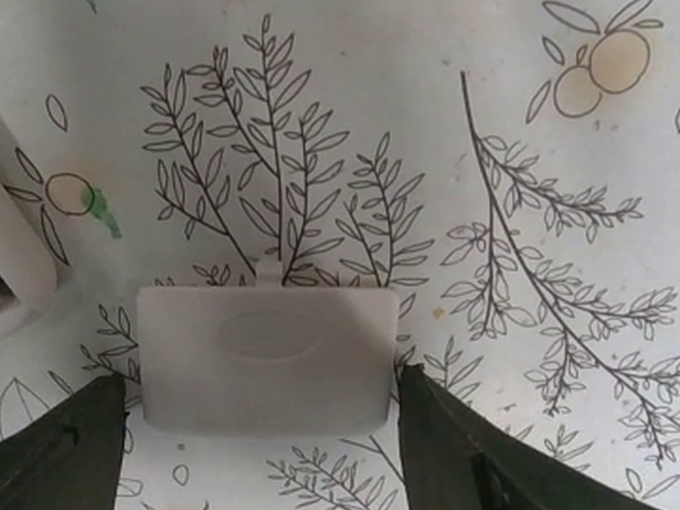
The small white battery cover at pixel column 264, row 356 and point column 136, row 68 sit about 0.058 meters from each other.
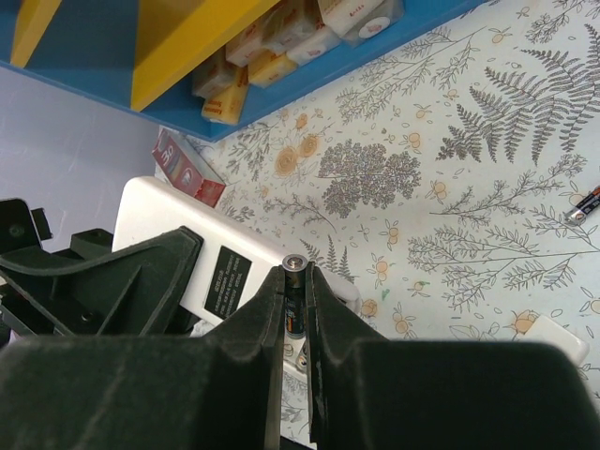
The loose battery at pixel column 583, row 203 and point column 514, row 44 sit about 0.151 meters from each other.
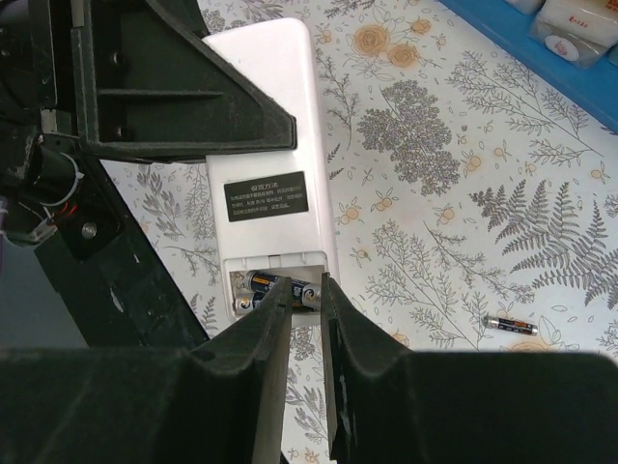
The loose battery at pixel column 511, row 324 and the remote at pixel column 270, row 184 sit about 0.281 meters from each other.
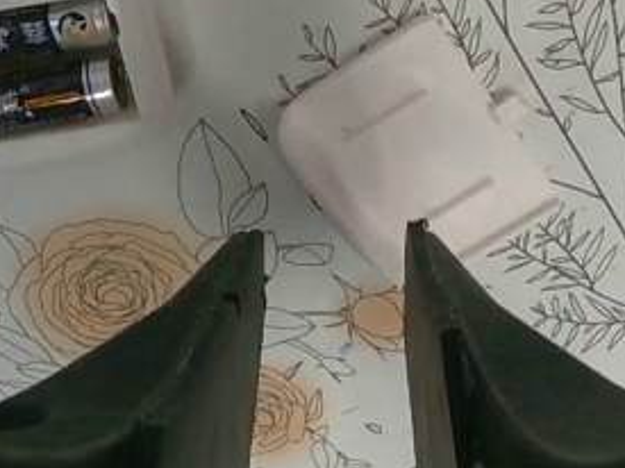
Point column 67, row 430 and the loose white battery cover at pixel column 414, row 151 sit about 0.107 meters from each other.
